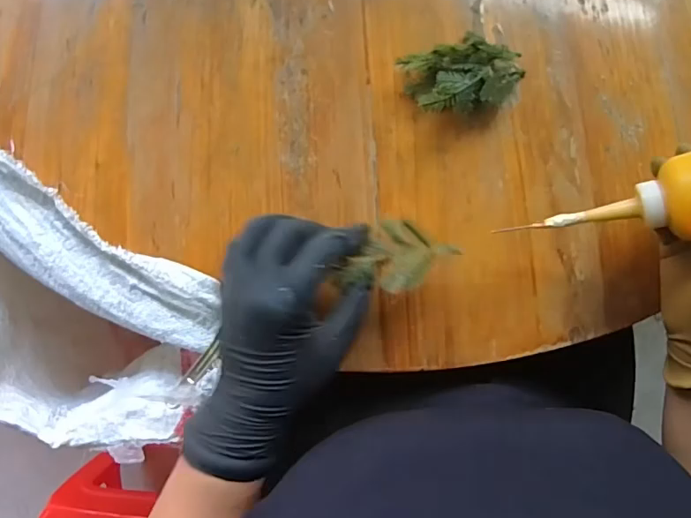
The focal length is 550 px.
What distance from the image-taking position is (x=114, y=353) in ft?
2.33

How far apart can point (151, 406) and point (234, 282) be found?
6.69 inches

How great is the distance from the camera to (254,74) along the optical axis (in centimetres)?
40.9

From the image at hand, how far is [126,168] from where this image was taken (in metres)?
0.41

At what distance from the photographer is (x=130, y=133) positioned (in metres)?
0.41

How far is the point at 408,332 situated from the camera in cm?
38.3

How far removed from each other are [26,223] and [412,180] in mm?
328

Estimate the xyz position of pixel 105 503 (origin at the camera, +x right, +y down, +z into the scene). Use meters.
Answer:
(-0.350, 0.348, 0.675)

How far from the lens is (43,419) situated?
444 millimetres

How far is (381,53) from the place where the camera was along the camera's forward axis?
0.40 meters

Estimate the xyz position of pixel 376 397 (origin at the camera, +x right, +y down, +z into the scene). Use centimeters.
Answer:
(2.5, 11.2, 43.2)

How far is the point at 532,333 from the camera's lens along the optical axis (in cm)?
37.4

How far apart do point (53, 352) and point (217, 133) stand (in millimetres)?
405

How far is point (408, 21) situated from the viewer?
0.40 m

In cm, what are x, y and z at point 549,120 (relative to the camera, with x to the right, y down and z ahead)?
(15.5, -10.9, 38.7)

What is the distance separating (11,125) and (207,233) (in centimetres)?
23.8
